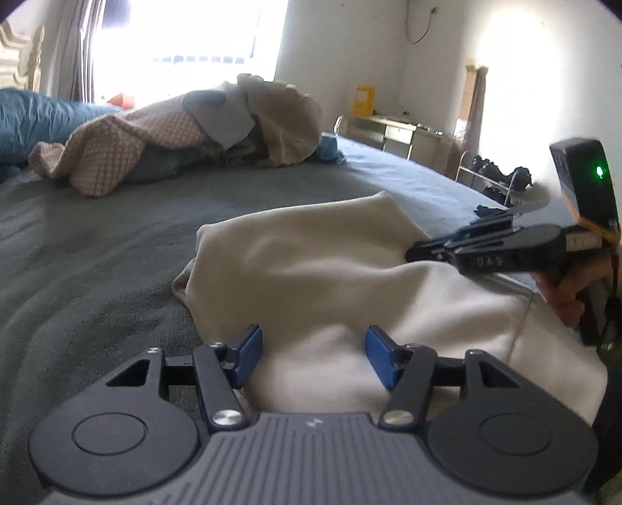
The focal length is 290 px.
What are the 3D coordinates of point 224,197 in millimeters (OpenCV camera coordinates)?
(-130, -94, 400)

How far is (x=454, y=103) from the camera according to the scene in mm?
1836

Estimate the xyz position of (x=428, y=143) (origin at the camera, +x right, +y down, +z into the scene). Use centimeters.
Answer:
(84.2, -87.3, 186.0)

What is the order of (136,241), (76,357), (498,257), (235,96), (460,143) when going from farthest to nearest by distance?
(460,143)
(235,96)
(136,241)
(498,257)
(76,357)

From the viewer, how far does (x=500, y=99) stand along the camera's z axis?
147.7 centimetres

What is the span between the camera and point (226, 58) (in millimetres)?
2046

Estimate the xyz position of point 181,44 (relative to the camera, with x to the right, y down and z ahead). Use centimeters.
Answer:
(-112.6, -185.2, 172.4)

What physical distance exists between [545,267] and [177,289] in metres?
0.279

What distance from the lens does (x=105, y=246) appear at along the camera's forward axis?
0.241 meters

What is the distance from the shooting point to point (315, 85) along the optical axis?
2101 millimetres

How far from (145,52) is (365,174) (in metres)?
2.277

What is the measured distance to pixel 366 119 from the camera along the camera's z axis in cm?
214.9

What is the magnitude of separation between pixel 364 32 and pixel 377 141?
3.685 feet

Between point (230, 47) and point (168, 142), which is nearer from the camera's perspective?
point (168, 142)

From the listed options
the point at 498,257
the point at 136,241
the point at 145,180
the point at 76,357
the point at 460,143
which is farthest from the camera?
the point at 460,143

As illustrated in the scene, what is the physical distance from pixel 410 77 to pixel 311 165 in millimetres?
2289

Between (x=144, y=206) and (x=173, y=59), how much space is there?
7.762ft

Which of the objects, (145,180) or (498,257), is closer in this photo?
(498,257)

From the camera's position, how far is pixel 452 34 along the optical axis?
64.29 inches

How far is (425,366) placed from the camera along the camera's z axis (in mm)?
86

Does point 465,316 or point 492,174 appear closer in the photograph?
point 465,316

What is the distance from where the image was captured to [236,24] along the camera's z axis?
187.9 cm
